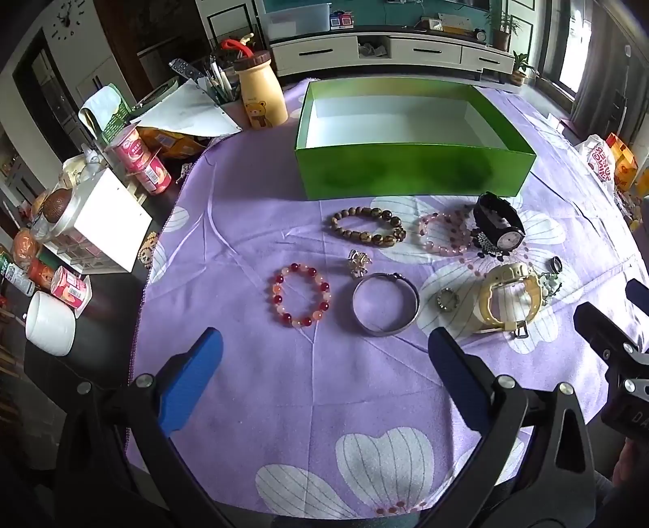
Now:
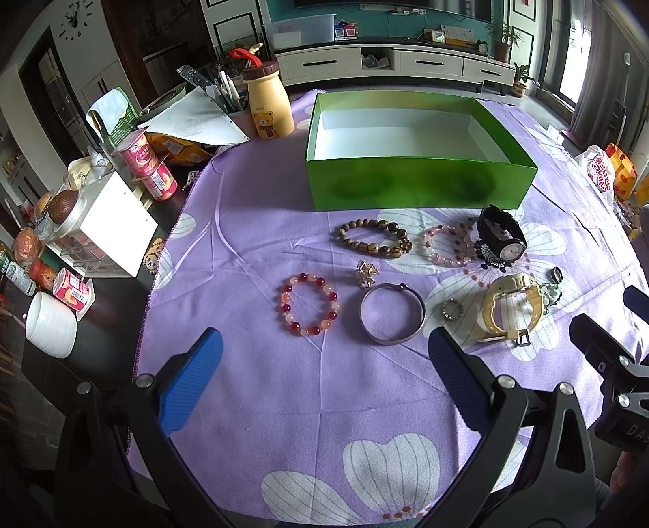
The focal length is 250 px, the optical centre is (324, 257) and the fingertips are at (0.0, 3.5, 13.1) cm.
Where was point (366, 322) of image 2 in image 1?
[358, 313]
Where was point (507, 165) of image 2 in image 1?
[505, 152]
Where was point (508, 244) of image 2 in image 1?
[505, 233]
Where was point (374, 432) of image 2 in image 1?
[367, 425]
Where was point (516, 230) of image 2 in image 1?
[515, 218]
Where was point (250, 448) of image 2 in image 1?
[244, 441]
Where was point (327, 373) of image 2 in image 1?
[319, 365]
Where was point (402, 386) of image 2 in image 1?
[395, 378]
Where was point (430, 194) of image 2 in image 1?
[425, 182]
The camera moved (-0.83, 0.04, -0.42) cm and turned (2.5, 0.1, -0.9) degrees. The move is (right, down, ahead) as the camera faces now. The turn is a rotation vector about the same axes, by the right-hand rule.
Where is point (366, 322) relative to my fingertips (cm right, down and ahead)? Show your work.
Match in image 1: (358, 313)
Lens distortion: small
Corrected for the turn = (358, 313) rotated by (-2.5, -0.1, 0.9) degrees = (357, 325)
Parallax in x = 357 − 366 = -9 px, too small to triangulate
Depth ≈ 21.4 cm
Right of the camera ≈ 3.7 cm
Down from the camera ≈ 5.8 cm
Offset = (right, down, depth) − fingertips = (3.7, 5.8, 21.4) − (0.0, 3.5, 13.1) = (3.7, 2.3, 8.3) cm
Would closing now pinch that exact spot? no
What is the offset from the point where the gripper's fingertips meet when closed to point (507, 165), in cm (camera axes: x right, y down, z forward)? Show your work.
Match in image 1: (505, 152)
Lens distortion: too large to triangulate
Depth ≈ 20.5 cm
Right of the camera ≈ 20.0 cm
Down from the camera ≈ -10.0 cm
Offset = (right, down, depth) − fingertips = (20.0, -10.0, 20.5) − (0.0, 3.5, 13.1) = (20.0, -13.5, 7.4) cm
Would closing now pinch that exact spot? no
